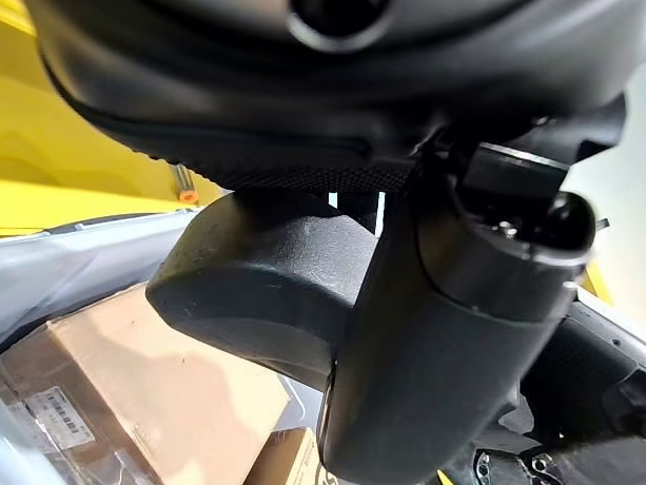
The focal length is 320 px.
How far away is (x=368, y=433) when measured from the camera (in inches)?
3.17

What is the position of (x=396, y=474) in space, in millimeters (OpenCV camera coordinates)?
(20, 64, 85)

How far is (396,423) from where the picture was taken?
75 millimetres

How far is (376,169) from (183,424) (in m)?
0.393

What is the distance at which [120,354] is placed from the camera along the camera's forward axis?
1.069ft

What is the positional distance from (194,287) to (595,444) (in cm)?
19.8

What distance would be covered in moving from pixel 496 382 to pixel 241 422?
0.441 m

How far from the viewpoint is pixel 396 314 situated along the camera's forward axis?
6.4 centimetres

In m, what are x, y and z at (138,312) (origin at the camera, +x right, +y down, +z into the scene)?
(-0.201, 0.077, 0.355)

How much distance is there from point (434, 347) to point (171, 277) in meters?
0.075

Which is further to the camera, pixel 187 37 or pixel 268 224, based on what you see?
pixel 268 224

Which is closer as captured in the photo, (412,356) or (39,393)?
(412,356)

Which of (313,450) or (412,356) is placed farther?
(313,450)

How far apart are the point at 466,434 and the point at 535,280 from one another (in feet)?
0.148

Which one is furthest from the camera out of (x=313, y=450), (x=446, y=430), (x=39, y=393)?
(x=313, y=450)

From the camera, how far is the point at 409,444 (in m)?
0.077

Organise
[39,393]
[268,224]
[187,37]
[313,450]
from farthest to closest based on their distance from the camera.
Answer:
[313,450], [39,393], [268,224], [187,37]

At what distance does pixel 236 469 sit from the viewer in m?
0.383

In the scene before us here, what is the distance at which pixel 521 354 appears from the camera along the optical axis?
0.059 metres

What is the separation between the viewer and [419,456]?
0.078 meters

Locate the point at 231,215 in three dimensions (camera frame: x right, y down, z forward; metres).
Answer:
(-0.027, -0.008, 0.097)

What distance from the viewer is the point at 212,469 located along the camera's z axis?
0.357 metres

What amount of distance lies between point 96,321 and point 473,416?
1.175 feet
